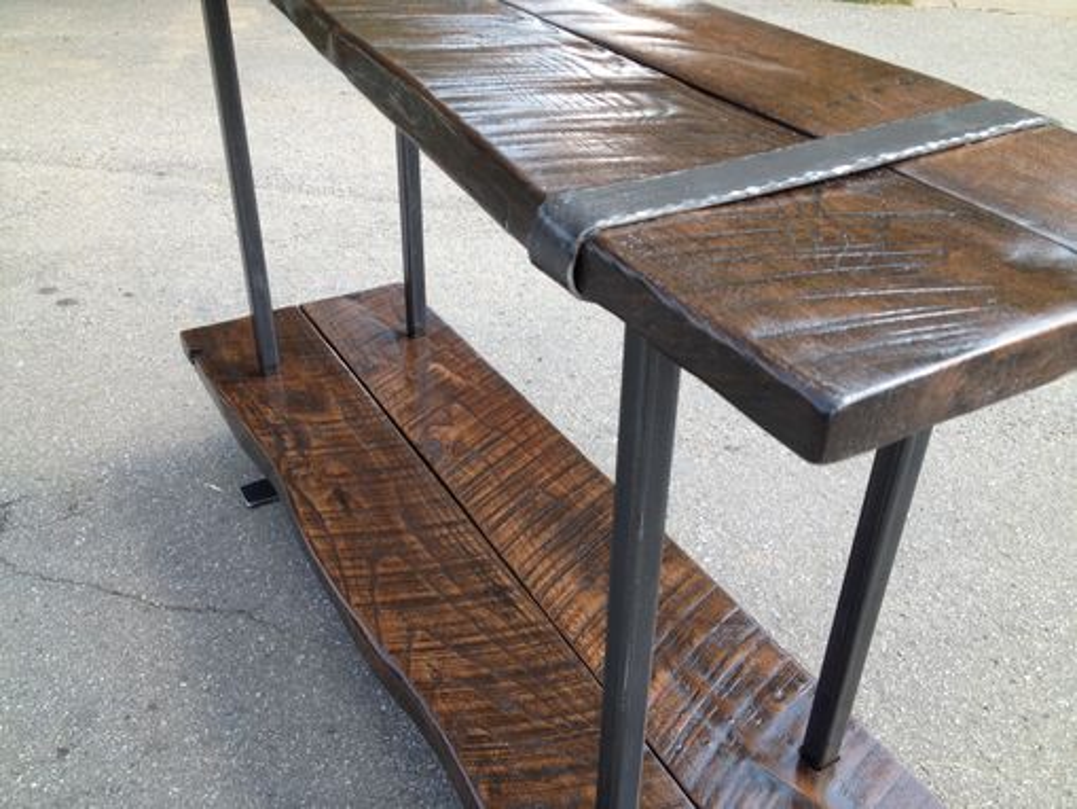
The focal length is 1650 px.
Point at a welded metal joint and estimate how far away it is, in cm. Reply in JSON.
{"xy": [756, 178], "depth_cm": 125.1}
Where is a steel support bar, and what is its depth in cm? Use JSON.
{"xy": [864, 596], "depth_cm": 151.6}
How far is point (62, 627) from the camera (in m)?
1.997
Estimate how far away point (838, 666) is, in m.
1.572
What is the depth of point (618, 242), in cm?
118.1
